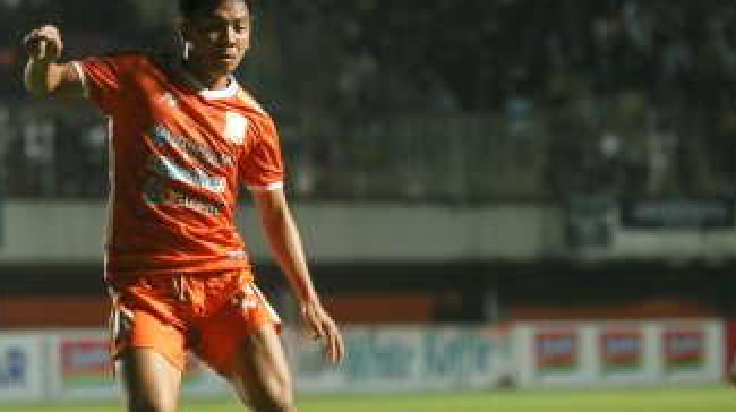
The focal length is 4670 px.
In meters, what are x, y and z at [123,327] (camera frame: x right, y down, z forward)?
(-0.93, 0.46, 17.83)

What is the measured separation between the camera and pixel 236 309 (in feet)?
59.5

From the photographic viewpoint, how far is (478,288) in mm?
76359

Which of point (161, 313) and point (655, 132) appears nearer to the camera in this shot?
point (161, 313)

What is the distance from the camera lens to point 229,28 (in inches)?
703

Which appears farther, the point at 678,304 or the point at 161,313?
the point at 678,304

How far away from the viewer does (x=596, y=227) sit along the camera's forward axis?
72099 millimetres

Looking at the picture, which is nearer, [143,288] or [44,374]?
[143,288]

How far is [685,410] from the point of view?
164 ft

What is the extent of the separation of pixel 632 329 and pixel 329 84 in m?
5.87

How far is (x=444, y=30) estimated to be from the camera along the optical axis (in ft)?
234

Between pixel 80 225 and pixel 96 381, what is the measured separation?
3.73 meters

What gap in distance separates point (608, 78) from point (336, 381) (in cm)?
911

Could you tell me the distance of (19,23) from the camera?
6705 centimetres

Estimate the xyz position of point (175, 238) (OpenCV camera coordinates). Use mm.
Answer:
(-739, 126, 17928)

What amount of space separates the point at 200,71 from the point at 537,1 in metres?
54.1

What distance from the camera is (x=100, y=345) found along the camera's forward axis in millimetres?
64086

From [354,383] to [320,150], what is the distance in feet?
13.1

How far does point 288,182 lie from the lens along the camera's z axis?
220 feet

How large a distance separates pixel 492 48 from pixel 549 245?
3354 millimetres

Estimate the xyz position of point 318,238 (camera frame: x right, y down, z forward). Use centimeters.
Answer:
(-74, 49, 6938)

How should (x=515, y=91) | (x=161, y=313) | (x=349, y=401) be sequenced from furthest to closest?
(x=515, y=91) → (x=349, y=401) → (x=161, y=313)

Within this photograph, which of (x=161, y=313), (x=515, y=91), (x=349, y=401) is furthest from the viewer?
(x=515, y=91)
